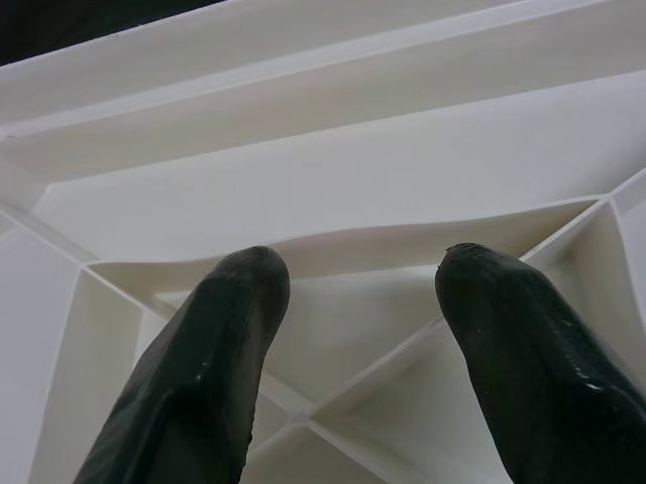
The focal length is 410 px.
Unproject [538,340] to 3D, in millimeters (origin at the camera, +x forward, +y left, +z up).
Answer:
(61, -32, -15)

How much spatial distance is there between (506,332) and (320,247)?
0.243 feet

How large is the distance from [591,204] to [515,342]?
2.62 inches

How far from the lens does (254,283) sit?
78 mm

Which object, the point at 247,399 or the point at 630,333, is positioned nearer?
the point at 247,399

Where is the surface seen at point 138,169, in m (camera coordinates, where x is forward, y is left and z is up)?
(0.192, 0.088, 0.034)

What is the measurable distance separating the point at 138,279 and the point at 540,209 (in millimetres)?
136

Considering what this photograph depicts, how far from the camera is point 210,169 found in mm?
178

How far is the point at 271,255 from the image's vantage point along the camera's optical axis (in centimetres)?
9.2

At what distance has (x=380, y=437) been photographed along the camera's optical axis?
10.4cm

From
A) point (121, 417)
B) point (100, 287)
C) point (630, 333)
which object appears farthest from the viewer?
point (100, 287)

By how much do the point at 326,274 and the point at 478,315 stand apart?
0.222 feet

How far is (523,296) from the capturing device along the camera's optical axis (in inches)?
2.64

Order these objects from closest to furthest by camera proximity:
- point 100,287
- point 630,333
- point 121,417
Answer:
point 121,417 → point 630,333 → point 100,287

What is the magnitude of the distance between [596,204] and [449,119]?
0.214 ft

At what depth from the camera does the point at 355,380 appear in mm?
110

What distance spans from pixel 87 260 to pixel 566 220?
0.174 m

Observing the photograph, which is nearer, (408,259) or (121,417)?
(121,417)

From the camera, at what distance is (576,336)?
0.197ft

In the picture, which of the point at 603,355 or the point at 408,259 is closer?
the point at 603,355

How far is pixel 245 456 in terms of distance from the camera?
7.2 centimetres

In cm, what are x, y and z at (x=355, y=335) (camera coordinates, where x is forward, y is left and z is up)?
(12.2, -0.9, -2.8)

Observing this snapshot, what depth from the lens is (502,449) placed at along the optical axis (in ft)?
0.238
